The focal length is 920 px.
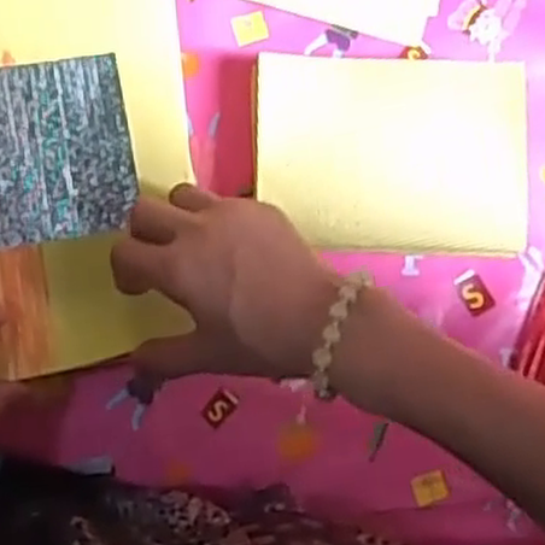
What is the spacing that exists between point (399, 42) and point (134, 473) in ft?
1.05

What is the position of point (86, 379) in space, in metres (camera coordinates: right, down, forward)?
(-0.116, 0.067, 0.573)

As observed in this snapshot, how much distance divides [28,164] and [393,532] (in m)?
0.33

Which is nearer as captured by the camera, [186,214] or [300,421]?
[186,214]

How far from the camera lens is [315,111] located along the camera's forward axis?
1.824ft

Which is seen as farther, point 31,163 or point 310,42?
point 310,42

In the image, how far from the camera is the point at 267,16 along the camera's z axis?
0.59 meters

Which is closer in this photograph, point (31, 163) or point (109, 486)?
point (31, 163)

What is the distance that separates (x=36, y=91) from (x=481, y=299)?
31.1cm

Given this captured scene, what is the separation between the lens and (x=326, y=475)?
59.2 centimetres

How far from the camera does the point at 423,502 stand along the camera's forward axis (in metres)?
0.60

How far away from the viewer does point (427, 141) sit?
22.25 inches

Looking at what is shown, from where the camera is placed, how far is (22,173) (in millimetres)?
501

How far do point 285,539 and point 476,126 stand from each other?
26.9 centimetres

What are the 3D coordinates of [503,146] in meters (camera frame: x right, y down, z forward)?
(0.138, -0.076, 0.564)

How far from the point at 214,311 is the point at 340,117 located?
18.0 cm

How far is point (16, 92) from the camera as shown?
498 mm

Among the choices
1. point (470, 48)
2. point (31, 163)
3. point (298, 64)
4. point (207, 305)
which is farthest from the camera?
point (470, 48)

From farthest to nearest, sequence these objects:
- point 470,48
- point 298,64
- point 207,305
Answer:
point 470,48, point 298,64, point 207,305

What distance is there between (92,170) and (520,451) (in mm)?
268

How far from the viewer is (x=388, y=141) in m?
0.56

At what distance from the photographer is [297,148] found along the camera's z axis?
1.816ft

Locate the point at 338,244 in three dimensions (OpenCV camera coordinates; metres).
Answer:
(0.039, -0.017, 0.560)
